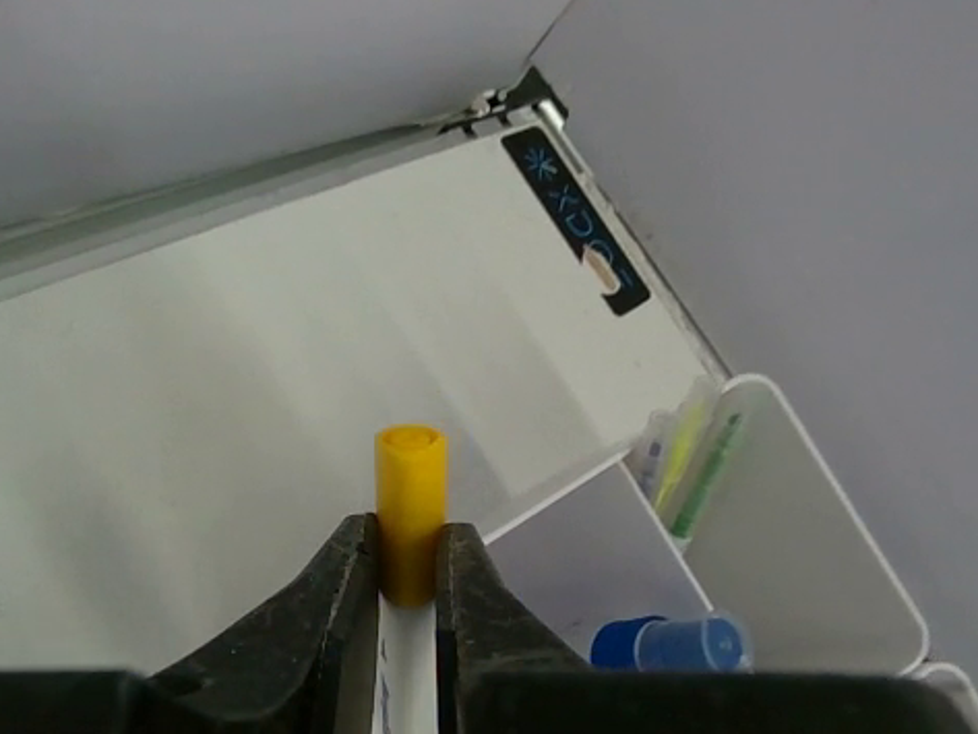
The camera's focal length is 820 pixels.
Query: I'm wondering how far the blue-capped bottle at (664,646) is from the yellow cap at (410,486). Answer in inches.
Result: Best guess: 4.1 inches.
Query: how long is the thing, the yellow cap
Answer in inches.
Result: Probably 1.2 inches.
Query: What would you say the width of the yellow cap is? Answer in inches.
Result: 0.4 inches wide.
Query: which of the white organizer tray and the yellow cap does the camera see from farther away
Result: The white organizer tray, by depth.
